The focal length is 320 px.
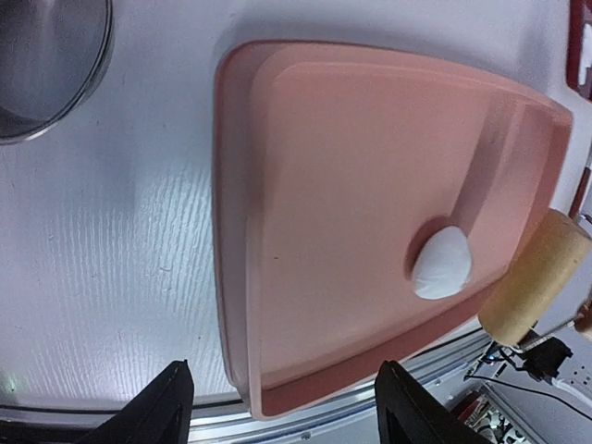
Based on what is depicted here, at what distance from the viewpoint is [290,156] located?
0.467ft

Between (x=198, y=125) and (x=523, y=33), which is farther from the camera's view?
(x=523, y=33)

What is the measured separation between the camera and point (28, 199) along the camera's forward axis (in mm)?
108

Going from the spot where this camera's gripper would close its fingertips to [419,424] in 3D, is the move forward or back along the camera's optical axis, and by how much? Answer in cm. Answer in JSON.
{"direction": "back", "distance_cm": 3.4}

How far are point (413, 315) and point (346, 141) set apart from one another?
18.2 centimetres

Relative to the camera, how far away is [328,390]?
0.21 m

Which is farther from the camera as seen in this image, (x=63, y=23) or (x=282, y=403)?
(x=282, y=403)

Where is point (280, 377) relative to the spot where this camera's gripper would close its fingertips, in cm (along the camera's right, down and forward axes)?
(-0.6, 6.6, 11.5)

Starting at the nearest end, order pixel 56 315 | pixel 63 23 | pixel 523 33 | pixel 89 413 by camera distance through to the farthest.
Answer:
pixel 63 23
pixel 56 315
pixel 89 413
pixel 523 33

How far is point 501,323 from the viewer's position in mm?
164

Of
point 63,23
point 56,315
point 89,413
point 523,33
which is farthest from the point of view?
point 523,33

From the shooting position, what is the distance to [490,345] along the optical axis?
48.2cm

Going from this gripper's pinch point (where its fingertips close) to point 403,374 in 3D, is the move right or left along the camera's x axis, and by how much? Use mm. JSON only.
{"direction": "right", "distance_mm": 34}

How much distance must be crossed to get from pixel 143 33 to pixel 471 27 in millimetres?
206

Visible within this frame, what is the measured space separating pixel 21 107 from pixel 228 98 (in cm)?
8.8

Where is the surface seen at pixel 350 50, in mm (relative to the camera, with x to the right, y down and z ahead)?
(24, -65, 110)

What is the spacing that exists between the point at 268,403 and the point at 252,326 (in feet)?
0.32

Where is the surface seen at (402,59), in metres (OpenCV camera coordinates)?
(0.051, -0.070, 0.123)

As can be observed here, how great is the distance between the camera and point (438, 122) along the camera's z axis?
0.17 m

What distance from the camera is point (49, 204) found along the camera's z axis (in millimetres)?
114

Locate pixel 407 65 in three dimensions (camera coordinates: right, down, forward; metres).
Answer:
(0.054, -0.068, 0.124)

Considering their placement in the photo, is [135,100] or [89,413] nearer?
[135,100]

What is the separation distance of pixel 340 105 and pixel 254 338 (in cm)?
12.0

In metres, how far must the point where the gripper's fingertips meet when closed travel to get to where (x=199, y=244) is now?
0.09

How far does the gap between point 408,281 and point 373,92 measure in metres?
0.15

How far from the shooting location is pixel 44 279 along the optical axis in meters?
0.13

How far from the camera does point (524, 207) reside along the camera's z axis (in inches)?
10.97
